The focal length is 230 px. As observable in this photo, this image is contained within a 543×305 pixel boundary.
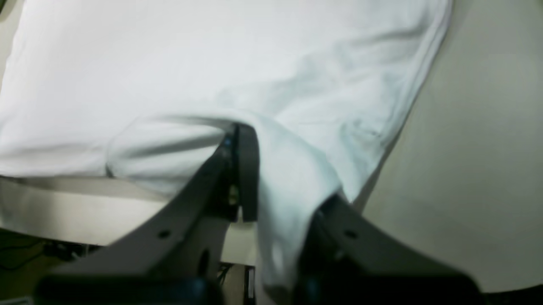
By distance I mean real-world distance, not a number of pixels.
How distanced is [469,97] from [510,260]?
0.125 meters

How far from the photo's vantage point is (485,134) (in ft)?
0.582

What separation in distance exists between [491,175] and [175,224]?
0.727 ft

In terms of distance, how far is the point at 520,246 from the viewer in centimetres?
16.4

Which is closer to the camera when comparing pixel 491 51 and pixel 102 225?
pixel 491 51

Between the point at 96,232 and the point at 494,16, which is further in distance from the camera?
the point at 96,232

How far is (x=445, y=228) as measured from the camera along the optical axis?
179 mm

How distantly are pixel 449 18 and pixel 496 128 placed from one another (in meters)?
0.097

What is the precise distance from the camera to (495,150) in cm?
17.4

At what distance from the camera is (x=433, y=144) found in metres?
0.188

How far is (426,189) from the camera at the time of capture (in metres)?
0.186

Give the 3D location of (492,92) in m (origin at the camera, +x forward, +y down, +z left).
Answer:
(0.178, -0.047, -0.172)

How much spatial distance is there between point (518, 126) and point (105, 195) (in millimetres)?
402

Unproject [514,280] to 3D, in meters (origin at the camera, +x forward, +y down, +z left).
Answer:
(0.163, 0.092, -0.174)

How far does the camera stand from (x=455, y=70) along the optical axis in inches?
7.39

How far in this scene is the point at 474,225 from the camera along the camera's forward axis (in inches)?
6.83

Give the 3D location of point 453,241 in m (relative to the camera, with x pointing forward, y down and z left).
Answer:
(0.176, 0.068, -0.139)

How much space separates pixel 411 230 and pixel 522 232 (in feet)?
0.237

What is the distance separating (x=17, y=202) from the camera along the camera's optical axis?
1.017 feet

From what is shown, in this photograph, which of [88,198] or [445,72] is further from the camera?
[88,198]
